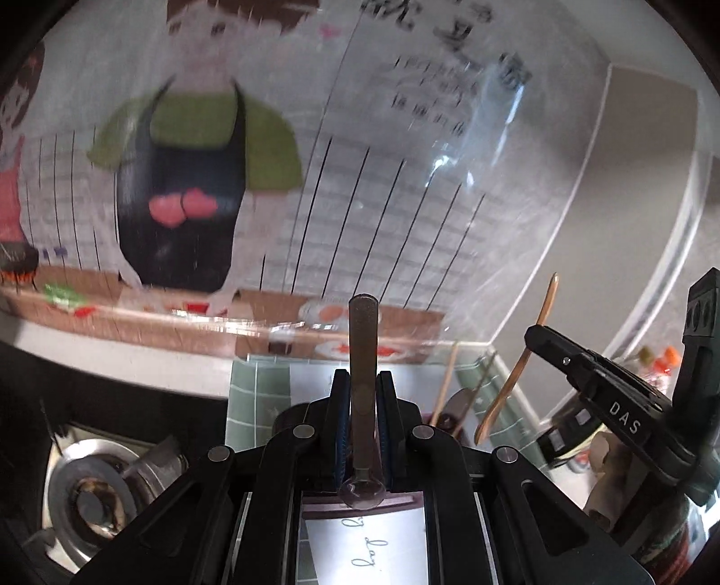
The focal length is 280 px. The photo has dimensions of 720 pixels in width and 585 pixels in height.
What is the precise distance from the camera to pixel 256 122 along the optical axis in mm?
215

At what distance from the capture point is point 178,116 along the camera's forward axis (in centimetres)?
18.4

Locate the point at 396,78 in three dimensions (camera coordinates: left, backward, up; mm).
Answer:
(-36, -212, 232)

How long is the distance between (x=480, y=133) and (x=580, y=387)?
295 millimetres

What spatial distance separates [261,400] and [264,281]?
156mm

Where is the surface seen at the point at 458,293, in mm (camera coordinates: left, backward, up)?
(-151, -413, 17)

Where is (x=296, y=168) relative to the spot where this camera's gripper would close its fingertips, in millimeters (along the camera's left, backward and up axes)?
(67, -125, 175)

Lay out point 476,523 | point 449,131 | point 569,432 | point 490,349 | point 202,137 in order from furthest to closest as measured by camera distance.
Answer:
point 490,349
point 569,432
point 449,131
point 202,137
point 476,523

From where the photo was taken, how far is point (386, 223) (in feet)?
1.04

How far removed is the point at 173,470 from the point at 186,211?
0.926ft

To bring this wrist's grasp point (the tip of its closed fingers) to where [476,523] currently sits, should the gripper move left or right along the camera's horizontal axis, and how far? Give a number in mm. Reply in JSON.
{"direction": "right", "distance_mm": 25}

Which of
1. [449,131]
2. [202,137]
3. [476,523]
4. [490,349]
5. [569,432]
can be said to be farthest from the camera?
[490,349]

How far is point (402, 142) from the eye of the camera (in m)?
0.26

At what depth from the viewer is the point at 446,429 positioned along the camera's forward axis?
10.33 inches

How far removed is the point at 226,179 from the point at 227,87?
100 millimetres

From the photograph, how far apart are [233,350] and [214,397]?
3.06 inches

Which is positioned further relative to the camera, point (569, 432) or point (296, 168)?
point (569, 432)

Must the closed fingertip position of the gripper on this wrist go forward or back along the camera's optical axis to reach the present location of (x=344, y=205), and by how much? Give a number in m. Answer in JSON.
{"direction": "forward", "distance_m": 0.163}

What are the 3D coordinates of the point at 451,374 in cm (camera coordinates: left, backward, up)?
(-16.5, -48.0, -12.9)

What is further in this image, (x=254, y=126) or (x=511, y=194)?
(x=511, y=194)

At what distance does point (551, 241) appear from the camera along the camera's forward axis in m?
0.39

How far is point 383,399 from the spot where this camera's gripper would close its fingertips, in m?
0.04

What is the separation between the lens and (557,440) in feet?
1.11

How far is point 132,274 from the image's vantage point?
0.27 metres

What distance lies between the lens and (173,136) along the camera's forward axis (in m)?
0.20

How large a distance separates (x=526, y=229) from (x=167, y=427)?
1.856 feet

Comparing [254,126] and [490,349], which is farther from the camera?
[490,349]
